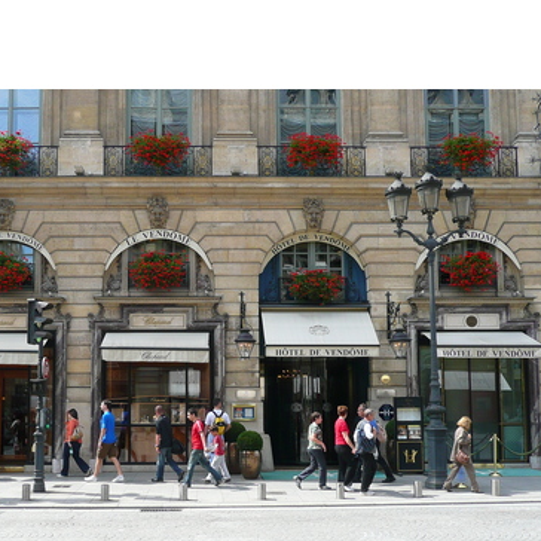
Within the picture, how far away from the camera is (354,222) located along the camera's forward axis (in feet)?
71.6

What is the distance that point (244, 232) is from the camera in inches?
846

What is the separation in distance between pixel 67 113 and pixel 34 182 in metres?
2.27

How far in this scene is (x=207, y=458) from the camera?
17.4 m

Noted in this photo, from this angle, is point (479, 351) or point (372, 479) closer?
point (372, 479)

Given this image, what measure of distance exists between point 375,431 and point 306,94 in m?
10.7

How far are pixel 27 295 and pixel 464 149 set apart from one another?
1291 centimetres

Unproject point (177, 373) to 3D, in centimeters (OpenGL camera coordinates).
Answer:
(-257, -286, -2074)

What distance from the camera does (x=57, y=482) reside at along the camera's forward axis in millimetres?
17908

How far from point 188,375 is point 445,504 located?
8254 mm

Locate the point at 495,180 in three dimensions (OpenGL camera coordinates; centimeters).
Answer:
(626, 248, -2200)

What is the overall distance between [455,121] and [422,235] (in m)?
3.82

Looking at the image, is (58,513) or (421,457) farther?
(421,457)

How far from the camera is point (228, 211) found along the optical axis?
21.5 m

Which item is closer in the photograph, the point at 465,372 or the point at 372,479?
the point at 372,479

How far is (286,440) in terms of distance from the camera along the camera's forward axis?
21923mm

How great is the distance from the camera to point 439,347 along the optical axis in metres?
20.4

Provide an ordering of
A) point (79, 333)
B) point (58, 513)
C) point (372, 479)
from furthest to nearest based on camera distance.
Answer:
point (79, 333)
point (372, 479)
point (58, 513)

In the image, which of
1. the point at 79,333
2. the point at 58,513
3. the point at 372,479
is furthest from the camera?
the point at 79,333

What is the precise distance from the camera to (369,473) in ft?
54.0

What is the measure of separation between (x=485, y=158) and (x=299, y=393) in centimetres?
847

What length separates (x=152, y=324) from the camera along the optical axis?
20746 mm

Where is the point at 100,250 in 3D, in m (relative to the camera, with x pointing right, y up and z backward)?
(-4.78, 0.57, -21.09)
